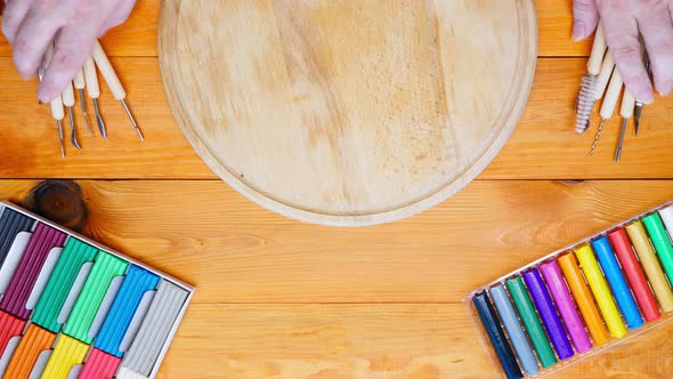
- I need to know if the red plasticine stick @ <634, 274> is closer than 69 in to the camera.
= Yes.
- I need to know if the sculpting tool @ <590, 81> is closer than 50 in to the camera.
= Yes.
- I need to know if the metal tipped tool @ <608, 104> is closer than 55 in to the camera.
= Yes.
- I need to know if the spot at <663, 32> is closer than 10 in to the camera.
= No.
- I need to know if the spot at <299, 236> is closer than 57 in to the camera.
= Yes.
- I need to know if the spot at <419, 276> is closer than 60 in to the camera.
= Yes.
